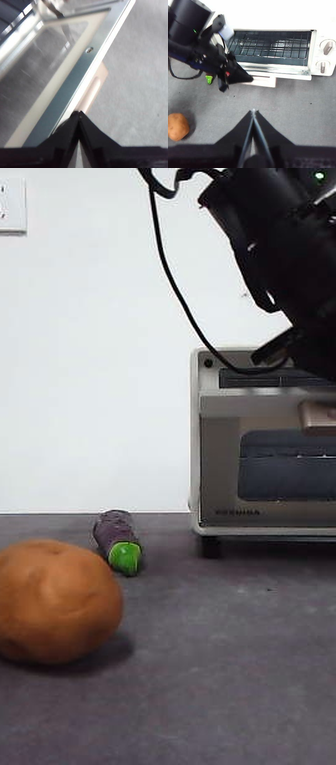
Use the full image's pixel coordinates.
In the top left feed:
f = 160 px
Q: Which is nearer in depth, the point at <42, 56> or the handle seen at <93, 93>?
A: the handle seen at <93, 93>
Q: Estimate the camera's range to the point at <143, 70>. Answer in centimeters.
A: 33.1 cm
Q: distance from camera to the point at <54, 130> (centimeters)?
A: 10.8 cm
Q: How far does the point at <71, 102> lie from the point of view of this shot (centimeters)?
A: 11.5 cm
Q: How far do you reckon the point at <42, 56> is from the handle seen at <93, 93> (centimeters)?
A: 16.9 cm
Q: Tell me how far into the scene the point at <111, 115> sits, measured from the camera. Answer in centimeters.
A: 28.7 cm
